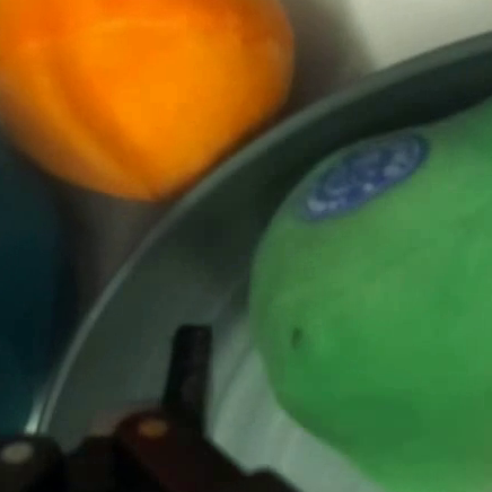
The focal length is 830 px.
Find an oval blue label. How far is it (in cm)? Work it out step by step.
Location: (362, 174)
Edges: (303, 210), (423, 138)
Size in pixels = √((423 − 303)² + (210 − 138)²) = 140 px
Actual size ≈ 2.2 cm
Distance from the camera = focal length × actual size ÷ size in pixels = 830 × 2.2 ÷ 140 = 13.0 cm
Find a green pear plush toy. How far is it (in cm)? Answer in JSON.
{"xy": [479, 301], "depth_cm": 11.7}
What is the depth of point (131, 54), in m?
0.134
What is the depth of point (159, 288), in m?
0.166
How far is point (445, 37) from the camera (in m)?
0.165
